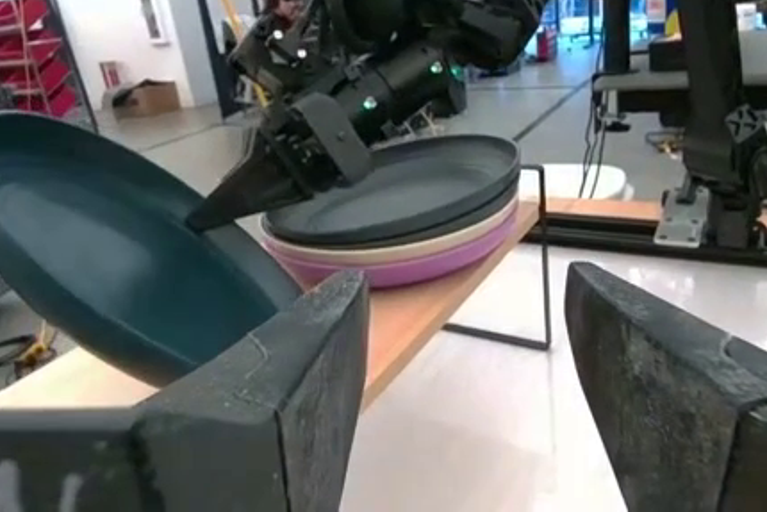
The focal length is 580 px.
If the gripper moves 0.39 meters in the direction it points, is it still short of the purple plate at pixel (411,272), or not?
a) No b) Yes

a) No

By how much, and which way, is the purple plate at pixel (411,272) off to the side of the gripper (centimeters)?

Left 1.8 centimeters.

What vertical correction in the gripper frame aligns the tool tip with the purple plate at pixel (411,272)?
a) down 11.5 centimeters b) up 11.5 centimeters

a) down 11.5 centimeters

